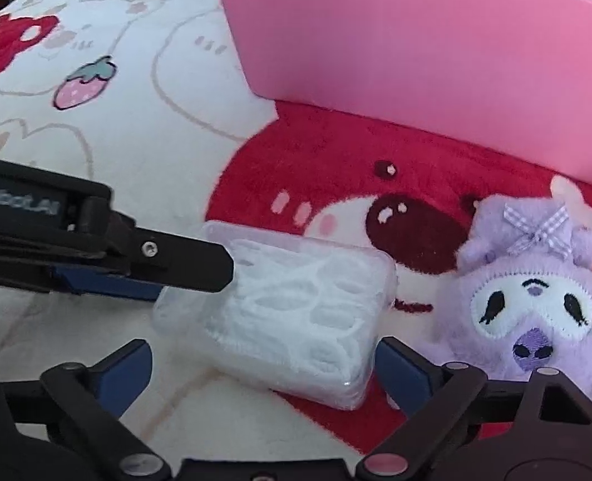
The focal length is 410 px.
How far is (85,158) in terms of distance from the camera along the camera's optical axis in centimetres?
25.6

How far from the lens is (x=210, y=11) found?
0.358 meters

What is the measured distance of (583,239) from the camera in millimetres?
146

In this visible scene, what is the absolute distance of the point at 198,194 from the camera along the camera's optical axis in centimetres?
22.6

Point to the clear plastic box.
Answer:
[284, 312]

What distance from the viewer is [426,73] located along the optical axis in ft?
0.658

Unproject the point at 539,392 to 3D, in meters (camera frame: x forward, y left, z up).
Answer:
(0.074, -0.053, -0.032)

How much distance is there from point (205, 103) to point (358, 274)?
19.8 centimetres

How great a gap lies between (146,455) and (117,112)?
28.6 centimetres

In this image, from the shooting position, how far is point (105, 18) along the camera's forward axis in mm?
396

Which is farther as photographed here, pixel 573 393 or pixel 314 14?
pixel 314 14

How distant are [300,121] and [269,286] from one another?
150 millimetres

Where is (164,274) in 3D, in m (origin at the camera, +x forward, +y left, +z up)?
(0.127, 0.042, -0.011)

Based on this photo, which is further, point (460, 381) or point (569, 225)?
point (569, 225)

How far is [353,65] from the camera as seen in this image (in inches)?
8.56

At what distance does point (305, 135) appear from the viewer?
0.803ft

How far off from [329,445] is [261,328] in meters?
0.058
